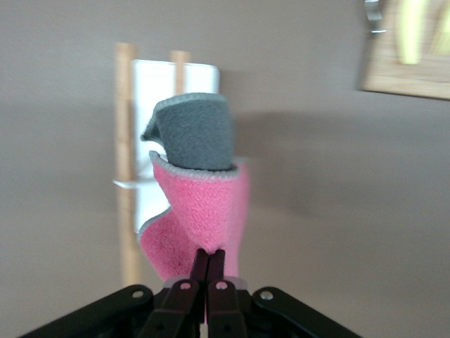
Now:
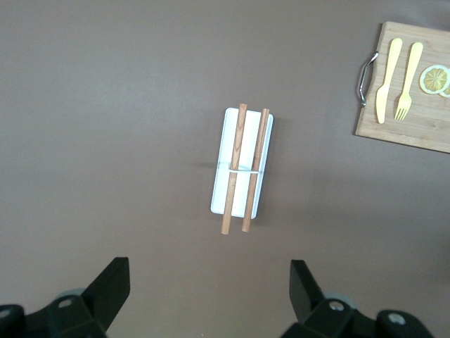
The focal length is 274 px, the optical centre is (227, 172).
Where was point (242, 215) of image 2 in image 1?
hidden
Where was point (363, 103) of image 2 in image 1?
[377, 29]
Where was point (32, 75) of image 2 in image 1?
out of view
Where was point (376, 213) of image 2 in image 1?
[399, 216]
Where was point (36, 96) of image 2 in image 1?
out of view
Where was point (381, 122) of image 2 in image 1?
[410, 62]
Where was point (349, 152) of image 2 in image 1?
[352, 121]
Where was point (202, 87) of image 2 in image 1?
[86, 26]
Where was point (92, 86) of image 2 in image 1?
out of view
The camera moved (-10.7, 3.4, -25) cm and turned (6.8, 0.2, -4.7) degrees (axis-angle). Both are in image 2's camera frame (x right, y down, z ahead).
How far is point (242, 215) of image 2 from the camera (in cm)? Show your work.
In image 1: hidden, so can't triangulate
Estimated depth: about 62.6 cm
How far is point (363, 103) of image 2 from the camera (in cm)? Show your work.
In image 1: (377, 29)
Lens distortion: small
Without the rotation = (377, 29) rotated by (-6.8, -0.2, 4.7) degrees = (378, 80)
Shift in y = 80 - 103 = -23 px
Pixels from centre = 80 - 172 = -92 px
Depth = (focal length * move down - pixels from centre * move ahead) / shift = (274 * 3.4 - (-92) * (-25)) / (-23) = (931.6 - 2300) / (-23) = -1368.4 / (-23) = 59.5 cm
